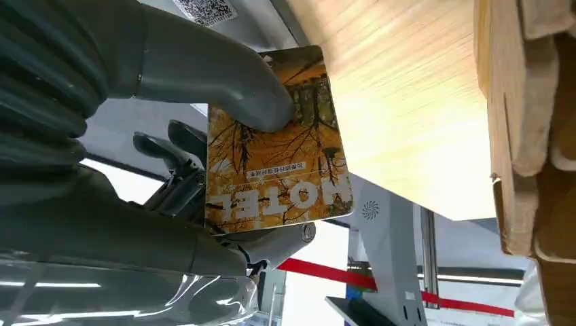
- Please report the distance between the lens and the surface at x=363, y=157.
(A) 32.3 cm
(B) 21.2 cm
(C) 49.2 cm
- (A)
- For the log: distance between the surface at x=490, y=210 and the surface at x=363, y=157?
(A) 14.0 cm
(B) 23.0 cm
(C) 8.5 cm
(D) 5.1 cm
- (B)
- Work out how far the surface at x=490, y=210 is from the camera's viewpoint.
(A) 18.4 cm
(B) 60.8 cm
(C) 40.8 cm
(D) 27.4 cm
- (C)
